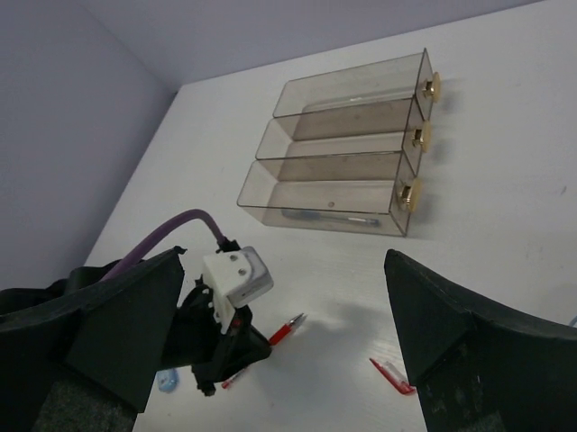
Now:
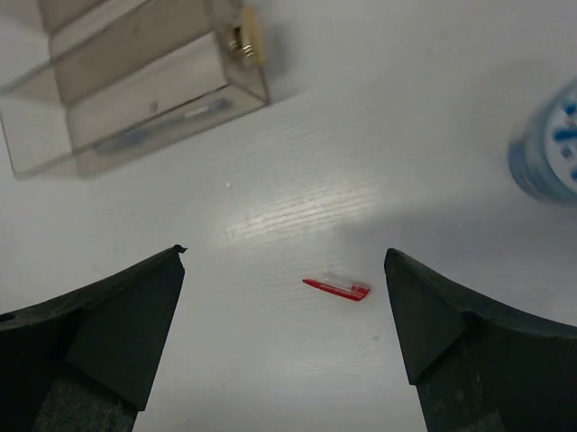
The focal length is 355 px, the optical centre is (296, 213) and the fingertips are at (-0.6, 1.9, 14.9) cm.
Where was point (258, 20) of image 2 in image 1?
[422, 187]
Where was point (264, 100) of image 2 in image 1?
[403, 233]
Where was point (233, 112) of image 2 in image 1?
[380, 230]
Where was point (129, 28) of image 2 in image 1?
[343, 158]
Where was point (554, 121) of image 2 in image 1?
out of view
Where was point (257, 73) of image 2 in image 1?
[406, 215]
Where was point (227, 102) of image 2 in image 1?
[379, 222]
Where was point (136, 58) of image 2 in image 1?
[337, 175]
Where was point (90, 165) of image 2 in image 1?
[273, 218]
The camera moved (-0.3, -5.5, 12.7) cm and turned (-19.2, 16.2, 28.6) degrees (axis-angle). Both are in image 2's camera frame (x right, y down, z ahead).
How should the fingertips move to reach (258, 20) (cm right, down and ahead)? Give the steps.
Same point in image 1: (422, 187)
Lens distortion: small, but the point shifts too little to triangulate reliably
Depth by eye ≈ 28.6 cm
Right of the camera ≈ -3.1 cm
Down from the camera ≈ -15.7 cm
From the fingertips = (right, down, depth) - fingertips = (-3.1, -15.7, 28.6) - (-0.6, 1.9, 14.9) = (-2.5, -17.6, 13.7) cm
Between the fingers? no
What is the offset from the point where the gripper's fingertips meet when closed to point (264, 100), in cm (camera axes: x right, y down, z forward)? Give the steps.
Same point in image 1: (403, 233)
Lens distortion: small, but the point shifts too little to triangulate reliably
Depth by eye ≈ 27.5 cm
Right of the camera = (x - centre x) · depth / focal length = (264 - 296) · 27.5 / 355 = -2.5 cm
Down from the camera = (y - centre y) · depth / focal length = (100 - 213) · 27.5 / 355 = -8.8 cm
From the fingertips = (right, down, depth) - fingertips = (-2.5, -8.8, 27.5) - (-0.6, 1.9, 14.9) = (-1.9, -10.7, 12.6) cm
Between the fingers? no
